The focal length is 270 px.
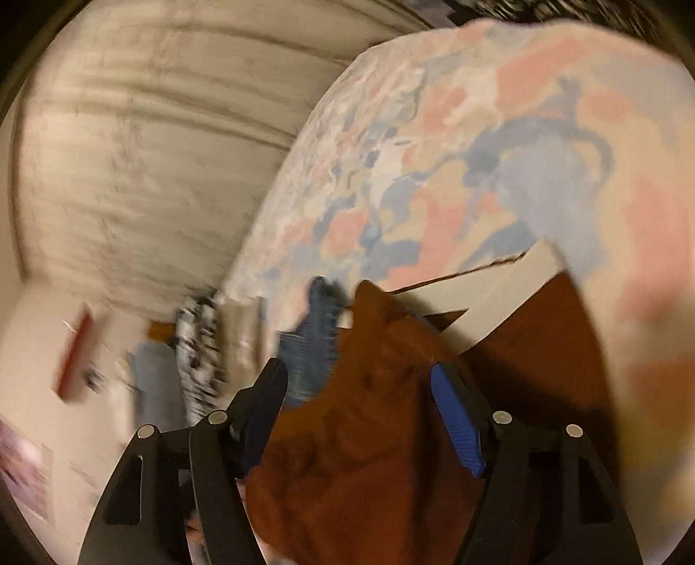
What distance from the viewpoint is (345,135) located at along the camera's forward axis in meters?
0.592

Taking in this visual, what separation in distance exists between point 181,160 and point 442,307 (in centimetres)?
157.7

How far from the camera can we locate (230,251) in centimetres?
169.8

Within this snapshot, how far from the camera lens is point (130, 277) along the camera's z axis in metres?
1.613

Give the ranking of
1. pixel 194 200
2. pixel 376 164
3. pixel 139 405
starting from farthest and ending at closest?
1. pixel 194 200
2. pixel 139 405
3. pixel 376 164

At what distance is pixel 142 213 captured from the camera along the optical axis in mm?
1303

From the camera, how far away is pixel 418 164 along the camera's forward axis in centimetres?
33.8

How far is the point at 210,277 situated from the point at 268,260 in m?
1.283

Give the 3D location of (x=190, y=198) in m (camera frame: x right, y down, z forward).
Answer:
(-0.975, -0.575, 1.366)

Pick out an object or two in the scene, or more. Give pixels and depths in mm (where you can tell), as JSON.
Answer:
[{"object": "pale curtain", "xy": [130, 144]}, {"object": "soft cover", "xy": [500, 144], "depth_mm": 227}]

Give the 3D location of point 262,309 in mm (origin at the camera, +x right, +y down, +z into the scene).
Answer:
(-234, 45, 702)

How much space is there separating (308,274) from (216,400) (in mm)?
362

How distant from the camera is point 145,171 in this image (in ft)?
3.638

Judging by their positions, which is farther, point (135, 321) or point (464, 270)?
point (135, 321)

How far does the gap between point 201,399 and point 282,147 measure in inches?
51.29

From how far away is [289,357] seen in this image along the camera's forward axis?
452mm

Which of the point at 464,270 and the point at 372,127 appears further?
the point at 372,127

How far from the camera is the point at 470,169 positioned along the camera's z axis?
0.850 ft
